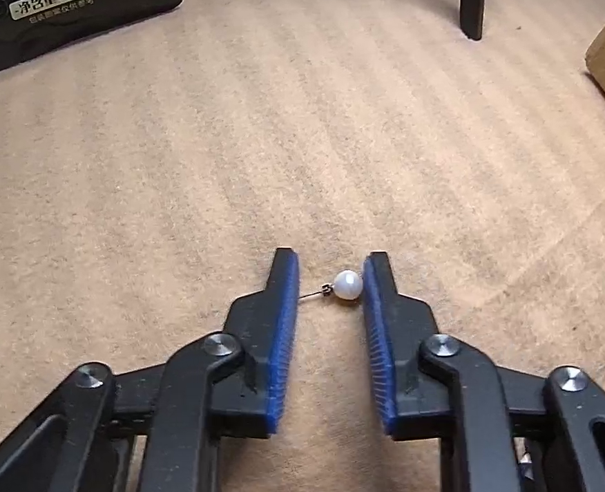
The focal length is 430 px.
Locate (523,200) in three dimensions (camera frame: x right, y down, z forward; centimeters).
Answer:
(8.4, -1.4, 14.6)

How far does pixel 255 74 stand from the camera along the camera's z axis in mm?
158

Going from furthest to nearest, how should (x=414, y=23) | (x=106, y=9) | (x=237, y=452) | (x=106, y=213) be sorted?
(x=414, y=23), (x=106, y=9), (x=106, y=213), (x=237, y=452)

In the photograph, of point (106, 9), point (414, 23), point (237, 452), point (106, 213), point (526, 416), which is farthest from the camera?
point (414, 23)

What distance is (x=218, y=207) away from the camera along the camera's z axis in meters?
0.135

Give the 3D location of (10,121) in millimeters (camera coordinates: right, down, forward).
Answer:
(-121, -43, 139)

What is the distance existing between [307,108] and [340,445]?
4.58 inches

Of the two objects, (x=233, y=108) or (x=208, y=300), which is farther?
(x=233, y=108)

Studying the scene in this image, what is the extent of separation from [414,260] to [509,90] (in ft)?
0.327

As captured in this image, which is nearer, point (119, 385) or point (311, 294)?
point (119, 385)

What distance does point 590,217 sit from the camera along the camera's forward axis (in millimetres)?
145

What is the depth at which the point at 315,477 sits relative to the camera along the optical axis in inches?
4.25

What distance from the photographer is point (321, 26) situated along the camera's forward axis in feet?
0.565

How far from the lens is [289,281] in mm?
111

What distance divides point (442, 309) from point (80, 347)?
111 mm

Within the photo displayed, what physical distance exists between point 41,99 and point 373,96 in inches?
5.45

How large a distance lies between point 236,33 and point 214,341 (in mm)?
137

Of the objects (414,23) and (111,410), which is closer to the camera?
(111,410)

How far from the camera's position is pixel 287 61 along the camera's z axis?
16.2 cm

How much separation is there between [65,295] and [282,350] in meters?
0.076

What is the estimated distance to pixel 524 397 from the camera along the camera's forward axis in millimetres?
73

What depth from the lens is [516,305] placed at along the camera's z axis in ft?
0.427

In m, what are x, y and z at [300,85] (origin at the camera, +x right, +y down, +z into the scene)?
(-0.001, -0.062, 0.157)
